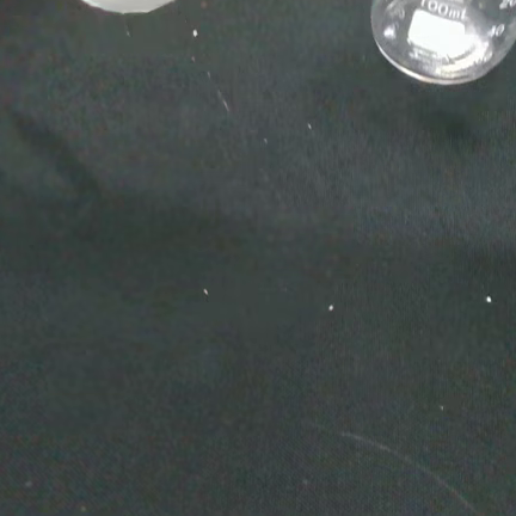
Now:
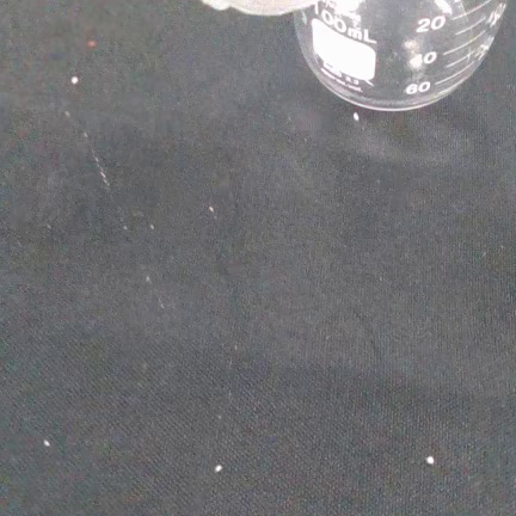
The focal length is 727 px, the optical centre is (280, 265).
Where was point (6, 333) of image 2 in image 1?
[167, 218]
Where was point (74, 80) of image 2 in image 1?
[195, 33]
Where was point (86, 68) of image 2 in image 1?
[202, 23]
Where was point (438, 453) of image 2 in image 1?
[494, 297]
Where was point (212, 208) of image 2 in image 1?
[309, 124]
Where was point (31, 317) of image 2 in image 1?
[183, 206]
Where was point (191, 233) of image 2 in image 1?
[295, 143]
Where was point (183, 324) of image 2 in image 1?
[295, 209]
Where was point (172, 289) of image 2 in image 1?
[285, 185]
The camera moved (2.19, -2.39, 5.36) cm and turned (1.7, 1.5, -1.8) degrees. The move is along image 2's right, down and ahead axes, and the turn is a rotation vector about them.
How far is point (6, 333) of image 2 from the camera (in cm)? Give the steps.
In image 1: (167, 218)
Lens distortion: small
Corrected for the turn = (167, 218) rotated by (-1.7, -1.5, 1.8) degrees = (149, 236)
Shift in x = 149 - 6 = 143 px
Pixels from centre = 149 - 280 = -131 px
Depth = (focal length * move right - pixels from centre * move ahead) / shift = (727 * 2.19 - (-131) * 5.36) / 143 = (1592.13 - (-702.16)) / 143 = 2294.29 / 143 = 16.0 cm
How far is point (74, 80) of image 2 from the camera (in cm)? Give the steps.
In image 1: (195, 33)
Lens distortion: small
Corrected for the turn = (195, 33) rotated by (-1.7, -1.5, 1.8) degrees = (183, 53)
Shift in x = 183 - 74 = 109 px
Pixels from centre = 183 - 280 = -97 px
Depth = (focal length * move right - pixels from centre * move ahead) / shift = (727 * 2.19 - (-97) * 5.36) / 109 = (1592.13 - (-519.92)) / 109 = 2112.05 / 109 = 19.4 cm
